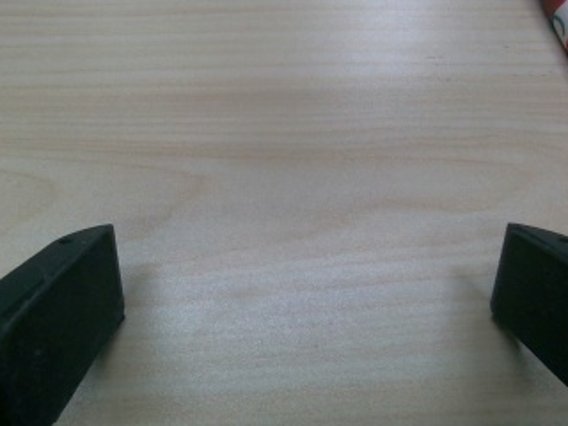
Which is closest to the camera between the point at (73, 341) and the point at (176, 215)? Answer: the point at (73, 341)
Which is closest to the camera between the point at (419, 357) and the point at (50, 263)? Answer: the point at (50, 263)
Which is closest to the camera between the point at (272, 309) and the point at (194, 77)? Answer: the point at (272, 309)
